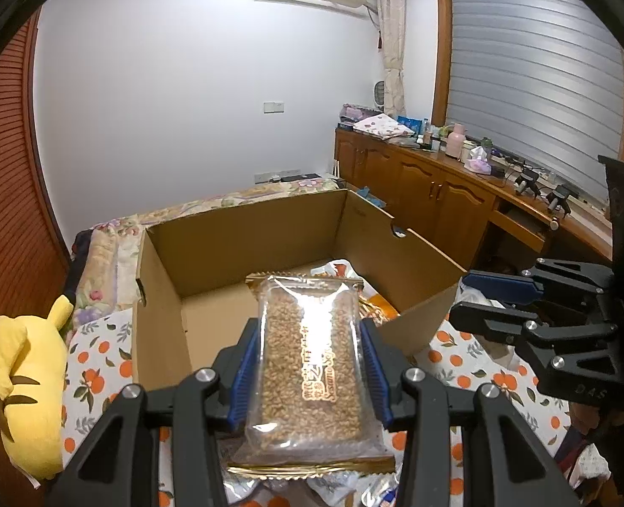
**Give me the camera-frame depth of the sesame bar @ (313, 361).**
0.102 metres.

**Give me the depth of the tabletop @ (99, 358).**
0.243 metres.

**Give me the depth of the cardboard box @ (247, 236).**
0.361 metres.

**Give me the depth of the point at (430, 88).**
1.585 metres.

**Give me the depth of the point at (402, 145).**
1.615 metres.

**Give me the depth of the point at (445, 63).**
1.377 metres.

